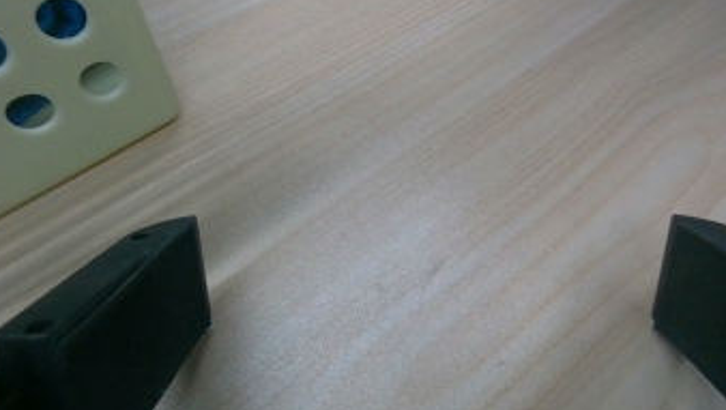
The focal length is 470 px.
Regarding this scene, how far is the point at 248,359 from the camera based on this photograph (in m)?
0.093

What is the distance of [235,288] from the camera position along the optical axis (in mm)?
102

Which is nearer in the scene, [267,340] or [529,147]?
[267,340]

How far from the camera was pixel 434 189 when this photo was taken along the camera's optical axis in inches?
4.46

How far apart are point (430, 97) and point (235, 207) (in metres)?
0.061

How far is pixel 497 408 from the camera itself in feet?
0.281

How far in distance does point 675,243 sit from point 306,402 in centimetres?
7.3

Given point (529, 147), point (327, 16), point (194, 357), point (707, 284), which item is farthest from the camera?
point (327, 16)

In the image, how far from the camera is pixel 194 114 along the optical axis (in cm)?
13.0

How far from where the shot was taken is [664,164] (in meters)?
0.114

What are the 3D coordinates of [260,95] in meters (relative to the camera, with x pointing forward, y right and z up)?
(0.133, -0.029, 0.031)

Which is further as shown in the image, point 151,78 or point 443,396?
point 151,78

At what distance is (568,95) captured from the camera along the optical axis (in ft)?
0.423

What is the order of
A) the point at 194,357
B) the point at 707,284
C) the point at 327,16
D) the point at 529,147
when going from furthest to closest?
1. the point at 327,16
2. the point at 529,147
3. the point at 194,357
4. the point at 707,284

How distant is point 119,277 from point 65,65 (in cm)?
6.0

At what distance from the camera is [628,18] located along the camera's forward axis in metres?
0.147

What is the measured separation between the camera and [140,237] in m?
0.075

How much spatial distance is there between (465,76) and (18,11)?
0.103 meters

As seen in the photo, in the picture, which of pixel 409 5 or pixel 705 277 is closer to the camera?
pixel 705 277

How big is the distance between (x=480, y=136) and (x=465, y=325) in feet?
0.170

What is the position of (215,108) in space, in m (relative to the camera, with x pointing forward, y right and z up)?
(0.131, -0.040, 0.027)

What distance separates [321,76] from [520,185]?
0.065 meters

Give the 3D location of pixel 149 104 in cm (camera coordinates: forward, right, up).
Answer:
(11.8, -5.3, 2.5)
